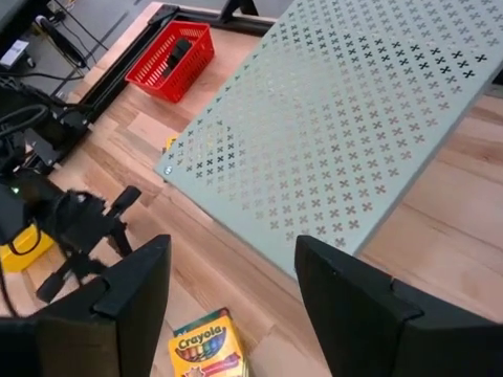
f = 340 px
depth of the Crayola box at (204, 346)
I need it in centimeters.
35
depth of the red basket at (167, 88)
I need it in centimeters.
59
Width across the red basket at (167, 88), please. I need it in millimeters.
159
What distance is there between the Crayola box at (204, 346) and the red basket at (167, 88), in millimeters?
417
